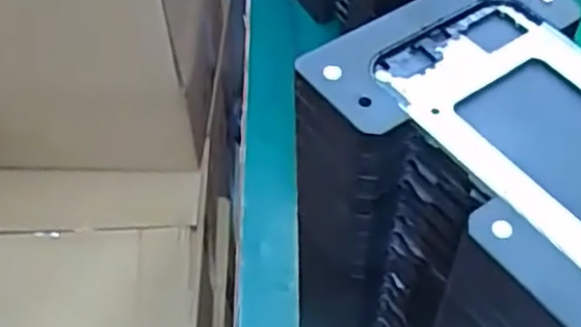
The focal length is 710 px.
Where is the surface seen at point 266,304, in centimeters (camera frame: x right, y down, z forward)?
(-1.5, 9.8, 49.2)

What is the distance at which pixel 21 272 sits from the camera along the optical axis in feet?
2.900

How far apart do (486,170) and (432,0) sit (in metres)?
0.084

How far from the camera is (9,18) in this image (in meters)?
0.769

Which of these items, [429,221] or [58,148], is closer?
[429,221]

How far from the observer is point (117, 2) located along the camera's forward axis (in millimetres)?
735

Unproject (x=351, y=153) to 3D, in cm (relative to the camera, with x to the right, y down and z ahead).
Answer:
(2.2, -0.3, 24.3)

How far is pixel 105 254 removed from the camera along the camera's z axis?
89.1cm

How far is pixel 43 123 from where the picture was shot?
33.94 inches

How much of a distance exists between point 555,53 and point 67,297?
0.753 meters

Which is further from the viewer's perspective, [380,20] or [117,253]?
[117,253]

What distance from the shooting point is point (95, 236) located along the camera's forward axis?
0.892 metres

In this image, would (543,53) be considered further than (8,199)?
No

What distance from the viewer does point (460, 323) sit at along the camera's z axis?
0.235 m

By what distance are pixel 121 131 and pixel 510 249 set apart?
72.9 centimetres

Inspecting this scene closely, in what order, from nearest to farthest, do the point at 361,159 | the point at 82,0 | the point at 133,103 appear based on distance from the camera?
the point at 361,159 → the point at 82,0 → the point at 133,103

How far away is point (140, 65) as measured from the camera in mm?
802

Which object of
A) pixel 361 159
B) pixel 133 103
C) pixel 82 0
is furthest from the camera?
pixel 133 103

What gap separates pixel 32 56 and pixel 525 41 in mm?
647

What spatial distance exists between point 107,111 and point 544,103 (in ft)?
2.228

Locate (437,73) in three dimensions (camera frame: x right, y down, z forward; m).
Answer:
(0.053, -0.032, 0.253)

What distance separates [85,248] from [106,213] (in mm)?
49

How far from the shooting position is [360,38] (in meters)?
0.257
